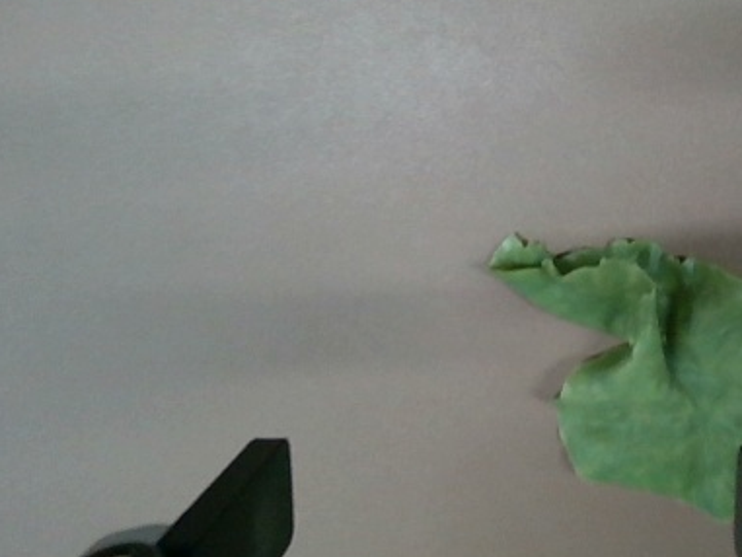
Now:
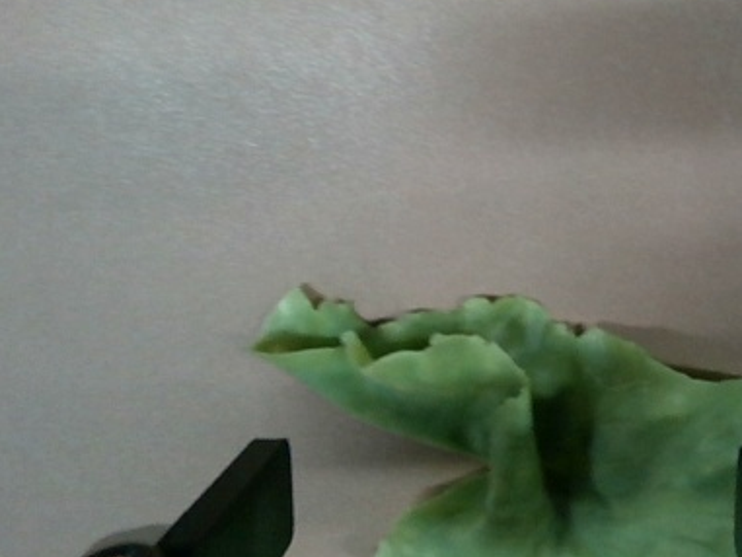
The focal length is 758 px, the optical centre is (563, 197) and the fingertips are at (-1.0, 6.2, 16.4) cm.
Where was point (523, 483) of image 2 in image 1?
[649, 349]
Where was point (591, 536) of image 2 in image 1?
[689, 383]
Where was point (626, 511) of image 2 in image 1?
[710, 368]
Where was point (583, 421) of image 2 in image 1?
[685, 310]
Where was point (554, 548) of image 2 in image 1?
[667, 389]
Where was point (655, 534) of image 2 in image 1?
[727, 384]
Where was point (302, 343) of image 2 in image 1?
[517, 266]
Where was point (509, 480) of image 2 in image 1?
[640, 348]
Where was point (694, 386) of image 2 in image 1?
out of view
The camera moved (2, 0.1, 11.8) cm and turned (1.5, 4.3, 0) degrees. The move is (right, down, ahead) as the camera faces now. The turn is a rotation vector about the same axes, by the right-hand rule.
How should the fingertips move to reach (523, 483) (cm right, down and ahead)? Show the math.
Match in image 1: (649, 349)
Lens distortion: small
Without the rotation = (649, 349) rotated by (-1.5, -4.3, 0) degrees = (592, 369)
Shift in y = 369 − 483 = -114 px
Pixels from centre = 369 − 197 = 172 px
Depth = (focal length × move down − pixels from centre × move ahead) / shift = (758 × 0.1 − 172 × 11.8) / (-114) = (75.8 − 2029.6) / (-114) = -1953.8 / (-114) = 17.1 cm
Right of the camera = (x − centre x) × depth / focal length = (523 − 563) × 17.1 / 758 = -0.9 cm
Down from the camera = (y − centre y) × depth / focal length = (483 − 197) × 17.1 / 758 = 6.5 cm
Offset = (right, down, depth) − fingertips = (-0.9, 6.5, 17.1) − (-1.0, 6.2, 16.4) = (0.1, 0.3, 0.7) cm
Between the fingers? maybe
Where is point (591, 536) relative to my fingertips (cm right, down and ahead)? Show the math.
Match in image 1: (689, 383)
Lens distortion: small
Without the rotation = (689, 383) rotated by (-1.5, -4.3, 0) degrees = (632, 402)
Shift in y = 402 − 536 = -134 px
Pixels from centre = 402 − 197 = 205 px
Depth = (focal length × move down − pixels from centre × move ahead) / shift = (758 × 0.1 − 205 × 11.8) / (-134) = (75.8 − 2419) / (-134) = -2343.2 / (-134) = 17.5 cm
Right of the camera = (x − centre x) × depth / focal length = (591 − 563) × 17.5 / 758 = 0.6 cm
Down from the camera = (y − centre y) × depth / focal length = (536 − 197) × 17.5 / 758 = 7.8 cm
Offset = (right, down, depth) − fingertips = (0.6, 7.8, 17.5) − (-1.0, 6.2, 16.4) = (1.6, 1.6, 1.1) cm
Between the fingers? maybe
